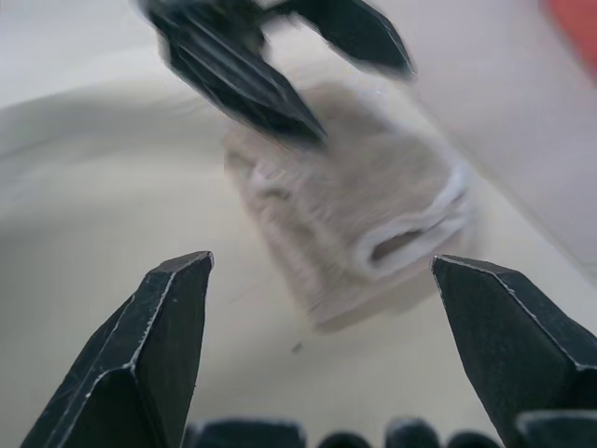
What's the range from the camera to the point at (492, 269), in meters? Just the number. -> 0.080
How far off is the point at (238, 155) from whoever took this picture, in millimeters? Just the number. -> 277
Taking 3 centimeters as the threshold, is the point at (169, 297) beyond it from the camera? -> Yes
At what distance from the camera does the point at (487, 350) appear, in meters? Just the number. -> 0.077
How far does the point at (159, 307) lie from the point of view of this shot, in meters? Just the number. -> 0.067
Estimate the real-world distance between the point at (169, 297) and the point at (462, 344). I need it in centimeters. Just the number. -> 6.9
